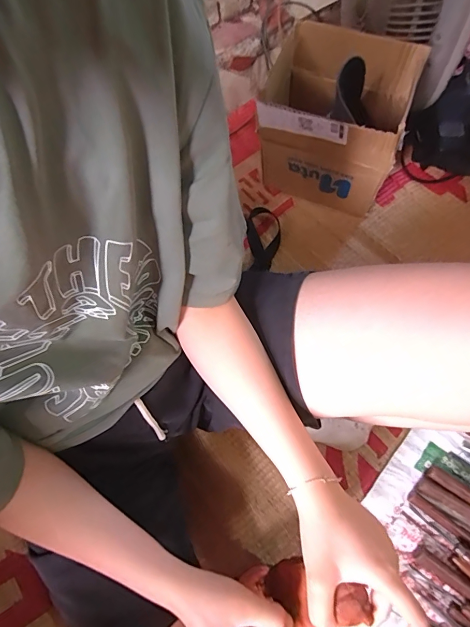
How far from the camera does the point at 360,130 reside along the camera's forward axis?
0.579m

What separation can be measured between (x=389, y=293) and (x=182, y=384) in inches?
8.78

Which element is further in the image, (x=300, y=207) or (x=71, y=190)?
(x=300, y=207)

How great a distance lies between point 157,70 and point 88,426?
1.007ft

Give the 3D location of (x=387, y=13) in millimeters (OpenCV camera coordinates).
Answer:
(264, -519, 670)

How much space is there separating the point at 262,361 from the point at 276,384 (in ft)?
0.087

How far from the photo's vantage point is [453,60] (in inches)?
27.19

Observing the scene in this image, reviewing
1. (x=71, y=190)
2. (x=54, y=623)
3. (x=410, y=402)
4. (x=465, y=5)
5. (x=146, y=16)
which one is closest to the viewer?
(x=146, y=16)

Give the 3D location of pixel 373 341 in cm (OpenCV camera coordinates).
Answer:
(12.1, 2.4, 33.8)

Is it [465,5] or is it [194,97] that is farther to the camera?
[465,5]

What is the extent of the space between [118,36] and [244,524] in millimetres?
588

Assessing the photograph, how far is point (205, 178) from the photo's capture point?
0.855 ft

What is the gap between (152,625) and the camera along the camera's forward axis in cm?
38.9

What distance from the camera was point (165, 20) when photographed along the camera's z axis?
192 mm

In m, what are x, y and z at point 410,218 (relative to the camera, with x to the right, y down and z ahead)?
(0.350, -0.188, 0.770)

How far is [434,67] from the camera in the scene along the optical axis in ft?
2.263

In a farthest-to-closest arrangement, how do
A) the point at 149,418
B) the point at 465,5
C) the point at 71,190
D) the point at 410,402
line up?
the point at 465,5
the point at 149,418
the point at 410,402
the point at 71,190

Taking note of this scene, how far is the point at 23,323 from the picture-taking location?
239 mm

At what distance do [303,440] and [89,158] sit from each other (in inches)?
11.67

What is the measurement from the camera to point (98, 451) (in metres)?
0.428

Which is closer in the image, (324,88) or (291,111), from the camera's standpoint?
(291,111)

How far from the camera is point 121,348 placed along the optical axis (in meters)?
0.327

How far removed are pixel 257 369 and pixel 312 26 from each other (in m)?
0.625
